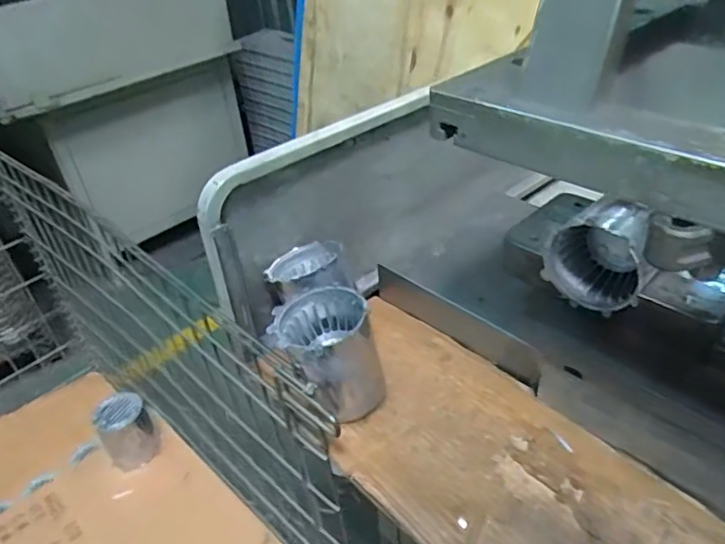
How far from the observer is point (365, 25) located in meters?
1.731

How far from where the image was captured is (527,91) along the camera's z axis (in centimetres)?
39.7

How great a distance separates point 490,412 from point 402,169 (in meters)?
0.343

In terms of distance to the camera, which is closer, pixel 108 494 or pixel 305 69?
pixel 108 494

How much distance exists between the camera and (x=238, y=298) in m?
0.633

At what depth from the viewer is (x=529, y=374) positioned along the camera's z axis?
60.2 cm

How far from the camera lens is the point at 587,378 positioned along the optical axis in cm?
53.2

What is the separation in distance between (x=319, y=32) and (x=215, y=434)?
1.362 meters

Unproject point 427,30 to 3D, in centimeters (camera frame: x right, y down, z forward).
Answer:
(17.3, -64.6, 150.3)

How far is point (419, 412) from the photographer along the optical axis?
0.596m

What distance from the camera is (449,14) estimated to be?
58.09 inches

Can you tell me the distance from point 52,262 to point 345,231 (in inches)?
30.32

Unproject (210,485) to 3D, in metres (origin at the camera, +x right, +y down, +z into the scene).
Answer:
(-0.263, 0.370, 0.972)

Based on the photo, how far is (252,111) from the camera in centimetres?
222.2

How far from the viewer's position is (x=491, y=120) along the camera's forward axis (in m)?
0.403

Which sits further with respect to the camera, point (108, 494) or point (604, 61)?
point (108, 494)

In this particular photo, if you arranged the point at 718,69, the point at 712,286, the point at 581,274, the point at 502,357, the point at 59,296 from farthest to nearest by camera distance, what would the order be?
the point at 59,296 > the point at 718,69 > the point at 502,357 > the point at 581,274 > the point at 712,286

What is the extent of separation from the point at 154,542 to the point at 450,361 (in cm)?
61.0

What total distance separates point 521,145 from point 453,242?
33.4 cm

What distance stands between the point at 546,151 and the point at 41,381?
1.700 meters

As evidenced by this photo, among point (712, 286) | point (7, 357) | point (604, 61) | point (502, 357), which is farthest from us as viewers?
point (7, 357)

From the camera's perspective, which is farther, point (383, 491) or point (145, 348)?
point (145, 348)

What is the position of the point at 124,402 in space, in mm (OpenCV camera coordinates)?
(-421, 231, 994)
